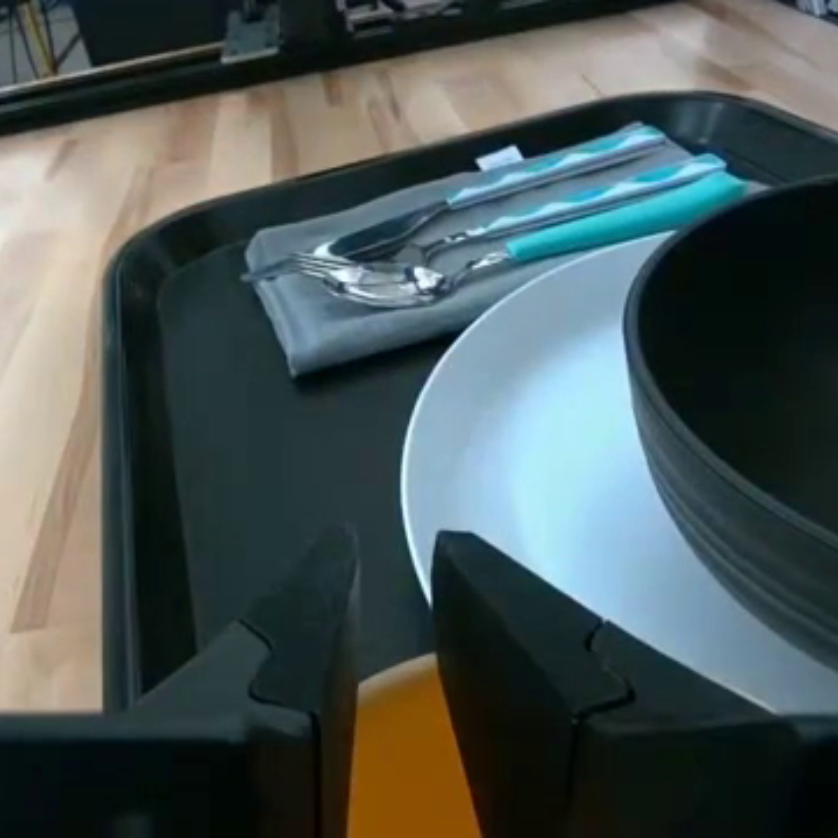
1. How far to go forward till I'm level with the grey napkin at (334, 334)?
The gripper's remaining advance to be level with the grey napkin at (334, 334) is 0.166 meters.
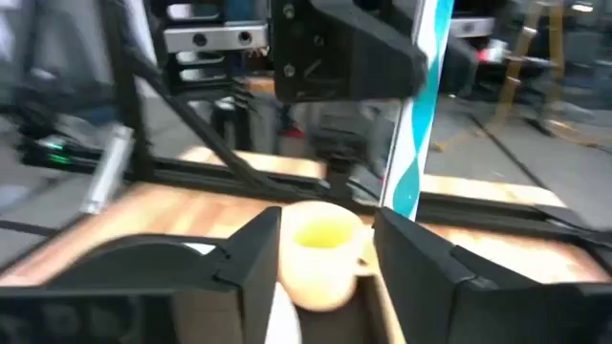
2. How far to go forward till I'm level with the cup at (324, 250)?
The gripper's remaining advance to be level with the cup at (324, 250) is 0.146 meters.
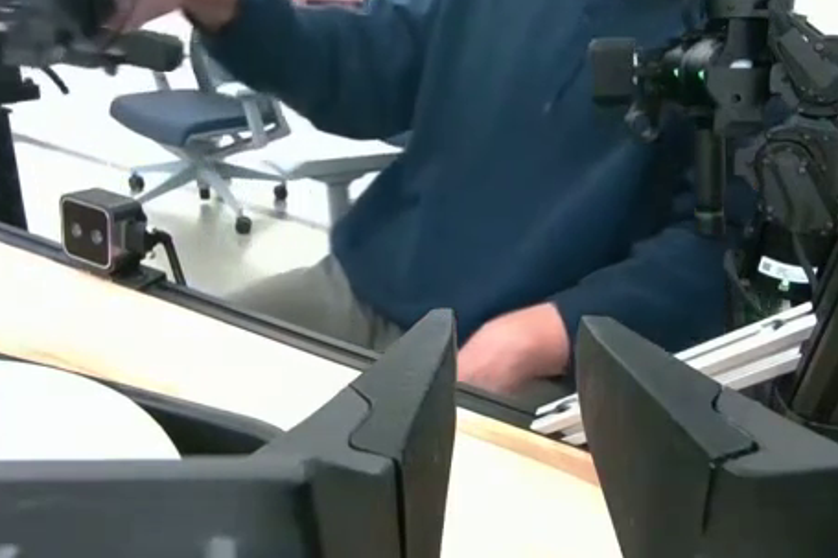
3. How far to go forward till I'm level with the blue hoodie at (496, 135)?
The gripper's remaining advance to be level with the blue hoodie at (496, 135) is 0.418 meters.
